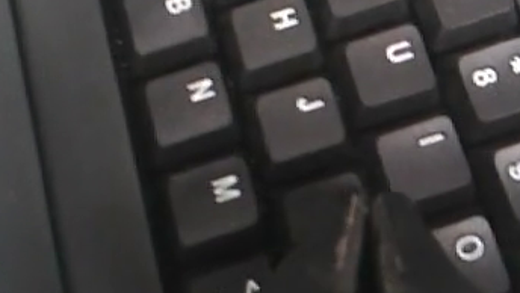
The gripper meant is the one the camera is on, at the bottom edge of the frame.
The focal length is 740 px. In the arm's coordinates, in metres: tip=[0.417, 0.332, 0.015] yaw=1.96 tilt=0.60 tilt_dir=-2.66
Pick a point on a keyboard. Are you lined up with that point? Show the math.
Keyboard: pixel (43, 33)
Spot straight below the gripper: (367, 285)
Offset right in the picture ≈ -0.064 m
Offset up in the picture ≈ 0.046 m
Picture right, in the arm's axes = (cos(yaw), sin(yaw)) = (cos(1.96), sin(1.96)) = (-0.379, 0.925)
Picture up, in the arm's axes = (-sin(yaw), cos(yaw)) = (-0.925, -0.379)
Move = offset right · picture right + offset up · picture up = -0.064 · (-0.379, 0.925) + 0.046 · (-0.925, -0.379) = (-0.018, -0.077) m
New position = tip + move = (0.417, 0.332) + (-0.018, -0.077) = (0.399, 0.255) m
Distance to move = √((-0.018)² + (-0.077)²) = 0.079 m
Lined up (within 0.02 m)? 0.079 ≥ 0.02, so no
